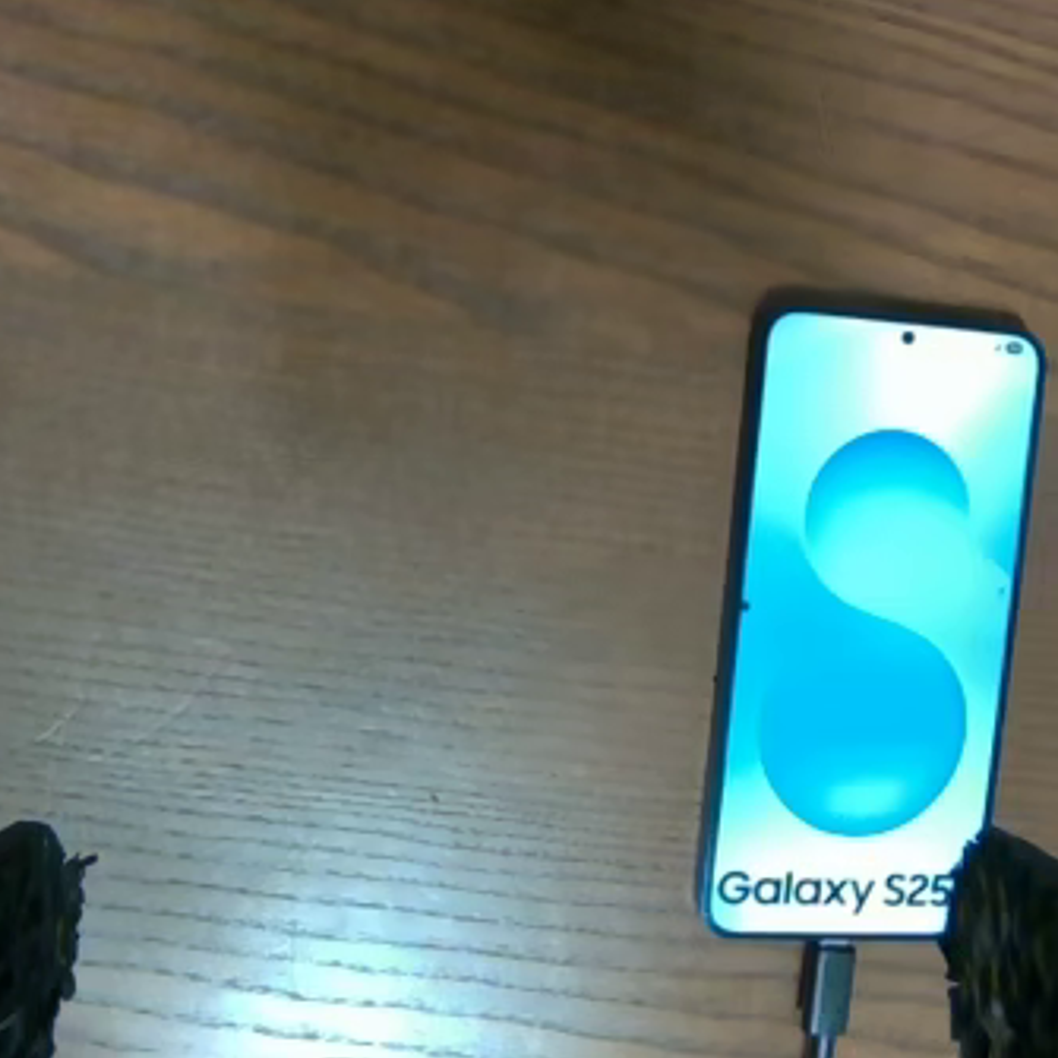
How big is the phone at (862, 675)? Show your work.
Real size ≈ 16.1 cm
Edge pixels: (835, 937), (903, 302)
Size in the image = √((903 − 835)² + (937 − 302)²) = 639 px
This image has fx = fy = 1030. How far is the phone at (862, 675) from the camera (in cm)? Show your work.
Depth = focal length × real size / size in the image = 1030 × 16.1 / 639 = 26.0 cm
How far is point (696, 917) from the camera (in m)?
0.264
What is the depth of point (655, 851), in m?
0.261
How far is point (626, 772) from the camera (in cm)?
25.8
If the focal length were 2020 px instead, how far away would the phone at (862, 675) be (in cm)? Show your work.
Depth = focal length × real size / size in the image = 2020 × 16.1 / 639 = 50.9 cm
